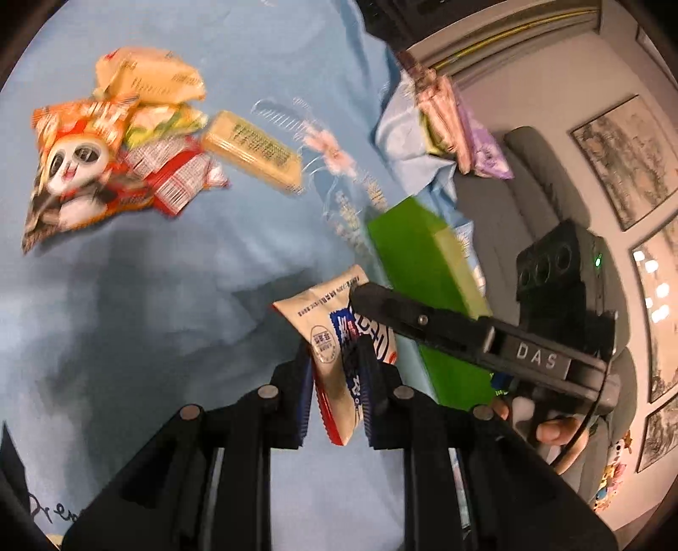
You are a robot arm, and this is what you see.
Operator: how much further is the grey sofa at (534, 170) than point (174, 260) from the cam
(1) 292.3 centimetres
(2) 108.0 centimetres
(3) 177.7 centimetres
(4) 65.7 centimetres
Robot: 4
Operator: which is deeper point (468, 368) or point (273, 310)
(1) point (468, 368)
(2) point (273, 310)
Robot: 1
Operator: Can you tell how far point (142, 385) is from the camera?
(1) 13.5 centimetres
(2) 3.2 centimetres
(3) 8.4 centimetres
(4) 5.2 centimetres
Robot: 3
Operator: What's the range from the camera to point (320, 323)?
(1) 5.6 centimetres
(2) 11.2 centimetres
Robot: 2
